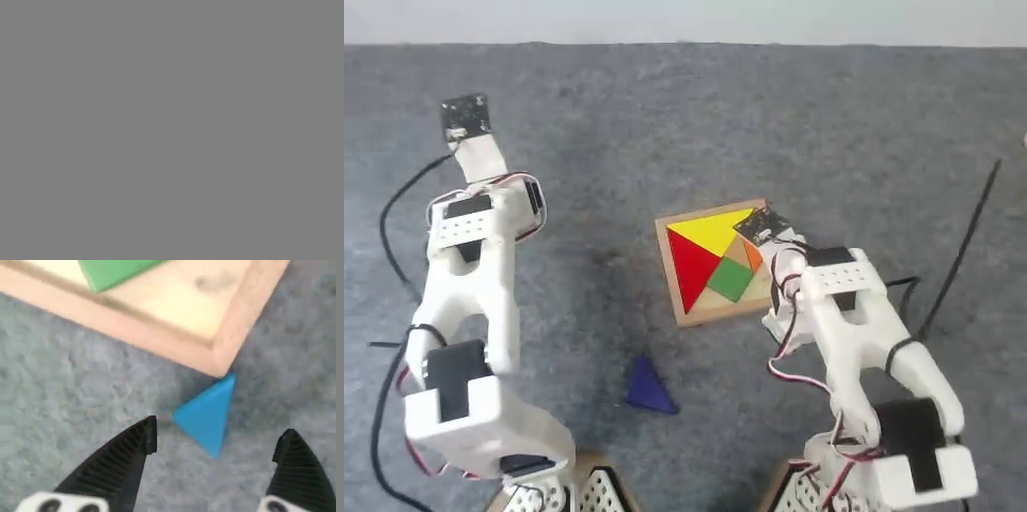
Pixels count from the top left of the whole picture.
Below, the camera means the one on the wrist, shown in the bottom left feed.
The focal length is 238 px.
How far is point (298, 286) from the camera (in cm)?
10.0
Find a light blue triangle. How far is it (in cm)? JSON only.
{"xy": [207, 418], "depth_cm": 11.9}
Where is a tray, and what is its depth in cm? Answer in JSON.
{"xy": [158, 344], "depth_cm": 10.6}
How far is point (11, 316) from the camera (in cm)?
10.9
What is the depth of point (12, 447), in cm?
14.3
